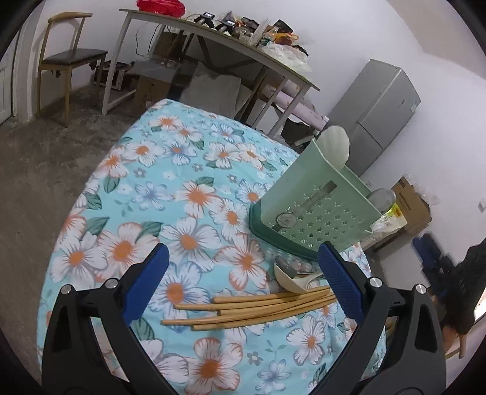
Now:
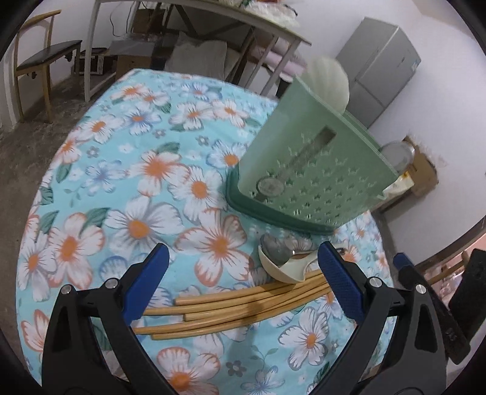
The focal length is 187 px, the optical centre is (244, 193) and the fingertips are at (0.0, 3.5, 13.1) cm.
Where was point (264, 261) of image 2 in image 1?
[278, 274]
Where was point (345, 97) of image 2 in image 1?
[346, 156]
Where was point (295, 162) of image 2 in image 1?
[306, 203]
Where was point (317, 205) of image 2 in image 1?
[318, 236]
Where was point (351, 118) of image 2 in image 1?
[349, 170]
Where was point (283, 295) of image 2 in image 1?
[291, 302]
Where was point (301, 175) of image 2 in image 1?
[310, 213]
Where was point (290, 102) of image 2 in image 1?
[307, 160]
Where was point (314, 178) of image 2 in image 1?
[319, 215]
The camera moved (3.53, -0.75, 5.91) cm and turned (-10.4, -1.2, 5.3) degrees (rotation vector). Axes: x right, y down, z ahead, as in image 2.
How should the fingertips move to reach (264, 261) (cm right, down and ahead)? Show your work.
Same point in image 1: (278, 274)
Lens distortion: too large to triangulate
Estimated depth ~ 16.4 cm
Right of the camera ~ 1.9 cm
Down from the camera ~ 6.3 cm
From the fingertips = (right, down, depth) - fingertips = (1.9, 6.3, 16.4) - (0.0, 3.5, 13.1) = (1.9, 2.8, 3.3) cm
Would closing now pinch that exact spot? no
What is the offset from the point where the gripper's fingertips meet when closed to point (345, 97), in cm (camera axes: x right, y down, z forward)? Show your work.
Same point in image 1: (346, 156)
Lens distortion: too large to triangulate
Estimated depth ~ 14.5 cm
Right of the camera ~ 9.9 cm
Down from the camera ~ -9.3 cm
From the fingertips = (right, down, depth) - fingertips = (9.9, -9.3, 14.5) - (0.0, 3.5, 13.1) = (9.9, -12.8, 1.4) cm
Would closing now pinch that exact spot? no
